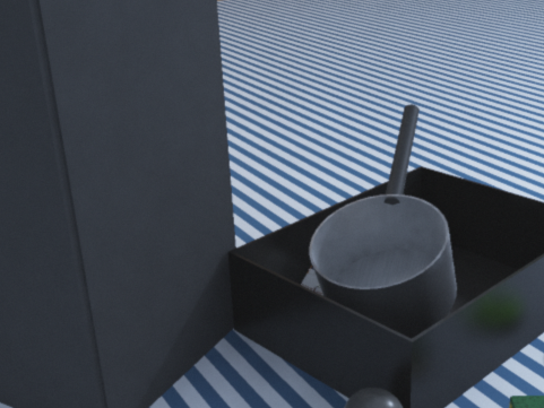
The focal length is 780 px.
A string stretched from the spot at pixel x=463, y=239 to the spot at pixel x=380, y=339 would measure 43.8 cm.
A string stretched from the spot at pixel x=390, y=245 to the spot at pixel x=494, y=267 would measure 21.5 cm.
A string stretched from the spot at pixel x=113, y=355 to the spot at pixel x=322, y=262 would measure 30.0 cm.
